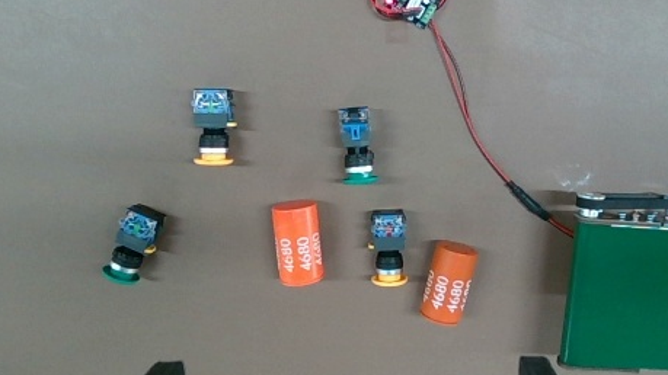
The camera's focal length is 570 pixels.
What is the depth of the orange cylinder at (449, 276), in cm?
59.1
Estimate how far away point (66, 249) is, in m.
0.61
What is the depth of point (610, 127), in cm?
60.7
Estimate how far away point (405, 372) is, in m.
0.64
